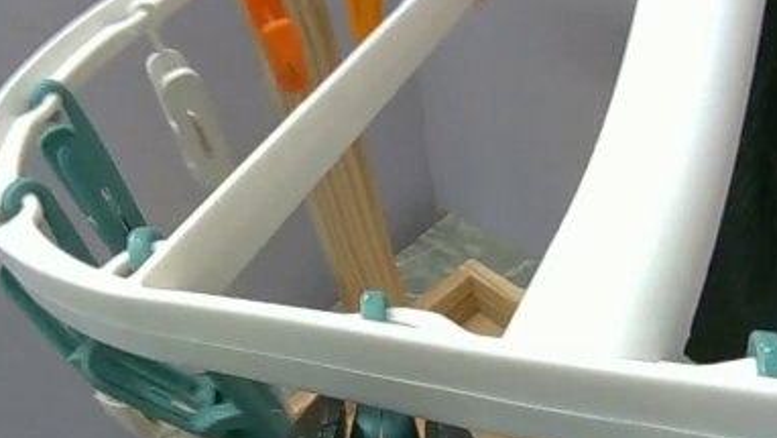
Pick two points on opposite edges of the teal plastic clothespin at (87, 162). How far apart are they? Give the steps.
Real span ≈ 1.5 cm
Edge pixels: (60, 179), (107, 151)
Span in the image = √((107 − 60)² + (179 − 151)²) = 55 px
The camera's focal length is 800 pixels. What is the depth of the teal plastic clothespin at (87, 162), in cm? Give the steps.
Distance = focal length × real span / span in the image = 800 × 1.5 / 55 = 21.8 cm
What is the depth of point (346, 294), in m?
0.591
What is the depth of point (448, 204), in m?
0.839
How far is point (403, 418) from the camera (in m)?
0.126
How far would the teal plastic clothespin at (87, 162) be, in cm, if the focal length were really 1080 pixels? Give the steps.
Distance = focal length × real span / span in the image = 1080 × 1.5 / 55 = 29.5 cm
